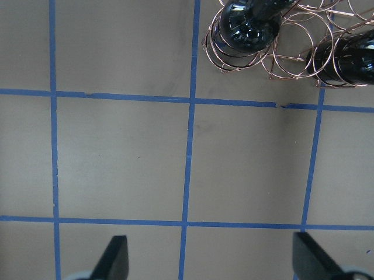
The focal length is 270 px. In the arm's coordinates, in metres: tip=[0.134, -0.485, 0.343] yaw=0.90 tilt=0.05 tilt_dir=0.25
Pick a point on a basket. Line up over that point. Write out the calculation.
Basket: pixel (292, 58)
Going straight down, the gripper lands at: (188, 149)
Error right in the picture ~ 0.186 m
Error up in the picture ~ 0.162 m
Picture right, in the arm's axes = (cos(yaw), sin(yaw)) = (cos(0.90), sin(0.90)) = (0.622, 0.783)
Picture up, in the arm's axes = (-sin(yaw), cos(yaw)) = (-0.783, 0.622)
Move = error right * picture right + error up * picture up = 0.186 * (0.622, 0.783) + 0.162 * (-0.783, 0.622) = (-0.011, 0.246) m
Target = tip + move = (0.134, -0.485) + (-0.011, 0.246) = (0.123, -0.239) m
Length of the move = sqrt((-0.011)**2 + 0.246**2) = 0.246 m
Lined up before moving (within 0.02 m)? 0.246 >= 0.02, so no
